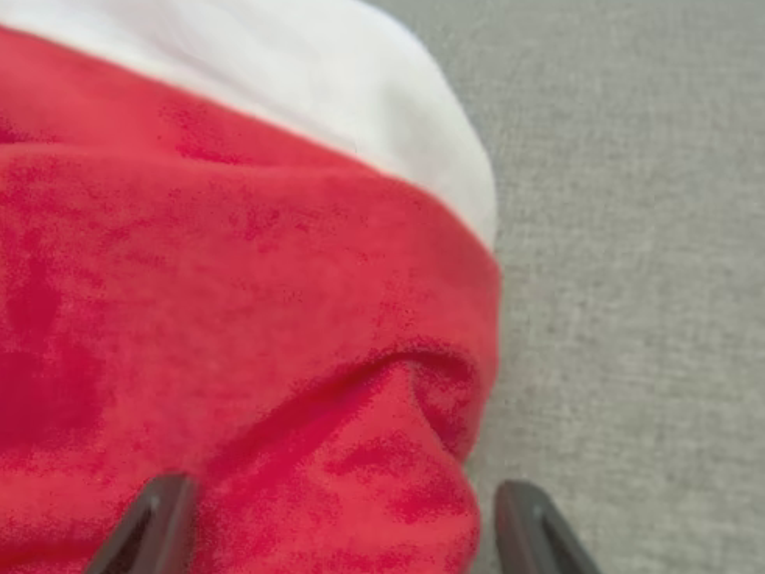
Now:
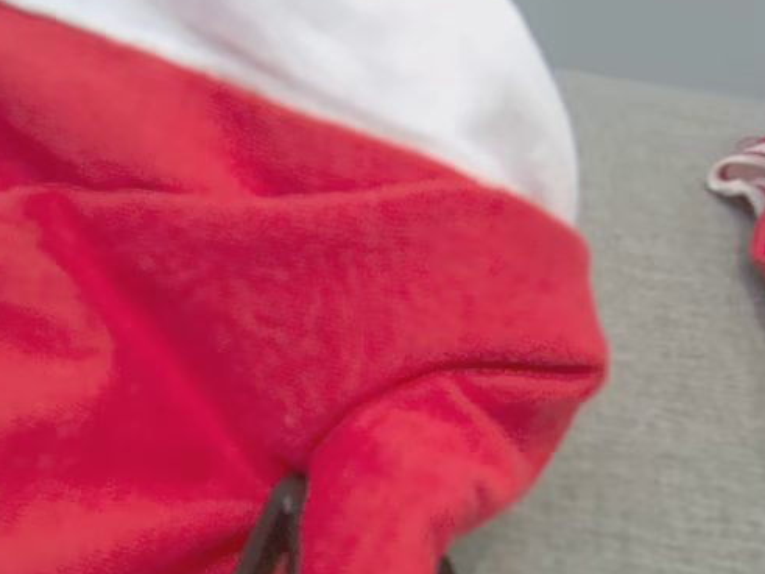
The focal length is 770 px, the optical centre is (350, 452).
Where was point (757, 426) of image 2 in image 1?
out of view
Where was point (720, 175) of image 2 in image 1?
out of view
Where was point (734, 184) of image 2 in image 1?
out of view
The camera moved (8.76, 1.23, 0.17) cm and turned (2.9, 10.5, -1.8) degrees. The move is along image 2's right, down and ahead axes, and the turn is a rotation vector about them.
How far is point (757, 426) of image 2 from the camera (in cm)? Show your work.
In image 1: out of view, so can't triangulate
Depth by eye ≈ 14.6 cm
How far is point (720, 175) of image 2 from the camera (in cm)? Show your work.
In image 1: out of view, so can't triangulate
Depth by eye ≈ 20.2 cm
